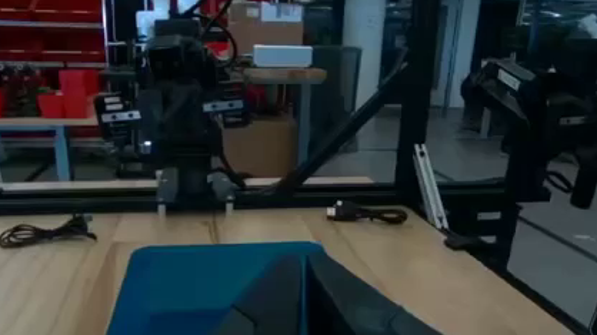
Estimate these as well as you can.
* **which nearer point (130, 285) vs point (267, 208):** point (130, 285)
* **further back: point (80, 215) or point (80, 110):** point (80, 110)
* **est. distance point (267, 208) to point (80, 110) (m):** 1.63
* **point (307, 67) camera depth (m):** 2.38
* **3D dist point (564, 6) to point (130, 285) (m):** 5.61
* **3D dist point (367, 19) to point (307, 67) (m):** 2.78
